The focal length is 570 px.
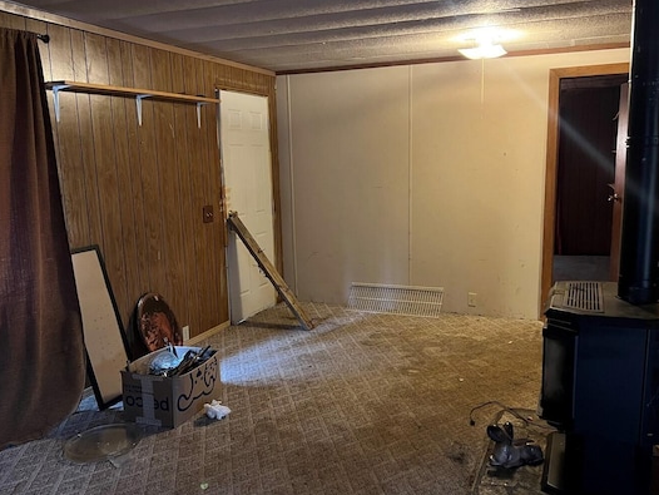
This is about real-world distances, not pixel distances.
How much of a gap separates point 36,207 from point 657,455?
121 inches

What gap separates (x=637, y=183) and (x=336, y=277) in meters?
3.41

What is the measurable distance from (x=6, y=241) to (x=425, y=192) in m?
3.17

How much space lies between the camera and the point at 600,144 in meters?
7.12

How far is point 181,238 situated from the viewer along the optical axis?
403 centimetres

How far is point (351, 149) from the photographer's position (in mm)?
4997

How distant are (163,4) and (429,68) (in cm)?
244

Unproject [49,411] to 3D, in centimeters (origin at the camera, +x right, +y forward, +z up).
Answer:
(-142, 288, -83)

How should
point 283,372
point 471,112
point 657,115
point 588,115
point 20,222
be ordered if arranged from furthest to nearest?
point 588,115 → point 471,112 → point 283,372 → point 20,222 → point 657,115

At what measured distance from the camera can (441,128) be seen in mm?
4660

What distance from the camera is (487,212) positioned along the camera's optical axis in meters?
4.60

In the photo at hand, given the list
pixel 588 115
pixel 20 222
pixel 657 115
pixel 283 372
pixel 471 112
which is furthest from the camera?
pixel 588 115

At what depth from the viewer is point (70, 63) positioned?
10.3ft

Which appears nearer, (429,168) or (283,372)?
(283,372)

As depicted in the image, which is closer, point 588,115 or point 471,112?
point 471,112

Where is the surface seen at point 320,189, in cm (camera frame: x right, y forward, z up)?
(-8, 518, 52)

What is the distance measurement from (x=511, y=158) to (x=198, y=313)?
2.70m

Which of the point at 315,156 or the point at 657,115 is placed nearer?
the point at 657,115

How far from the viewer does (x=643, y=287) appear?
2.08m

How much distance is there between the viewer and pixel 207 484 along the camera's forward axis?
239cm

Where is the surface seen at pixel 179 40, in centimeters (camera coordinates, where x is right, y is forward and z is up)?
(-97, 372, 134)

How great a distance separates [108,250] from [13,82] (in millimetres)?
1066

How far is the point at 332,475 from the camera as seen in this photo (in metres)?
2.43
